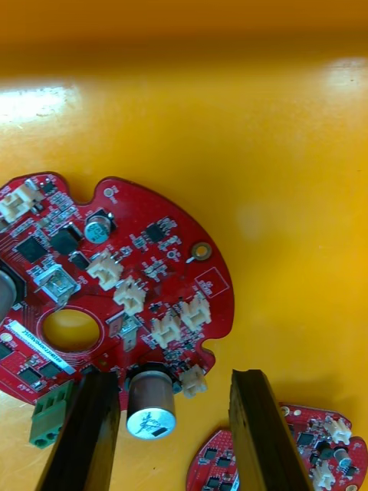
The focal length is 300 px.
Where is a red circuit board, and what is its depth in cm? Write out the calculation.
Pixel: (168, 271)
Edges: (27, 291), (232, 291)
Size in pixels = 232 - 27 = 205 px
True size ≈ 6.8 cm
Depth = focal length * true size / size in pixels = 300 * 6.8 / 205 = 10.0 cm
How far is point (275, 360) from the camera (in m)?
0.134
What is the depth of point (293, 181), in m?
0.106
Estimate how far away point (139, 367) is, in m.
0.109
